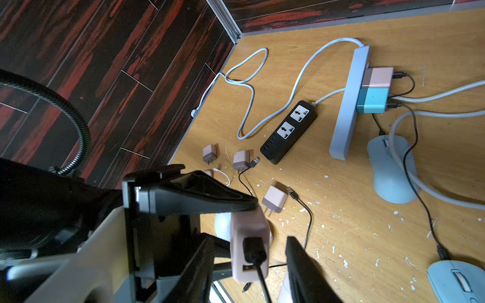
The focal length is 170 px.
### How far away does the blue mouse at (393, 188) sit from the point where this was shot? No need to be exact.
0.27 m.

### how far is the power strip at (300, 118) off the gripper centerline, left or right? No need to be exact.
Right by 0.12 m.

### Would you say the blue mouse at (393, 188) is left or right of the gripper?
Right.

### How far off is the power strip at (300, 118) from whoever took this picture? No need to be exact.
0.40 m.

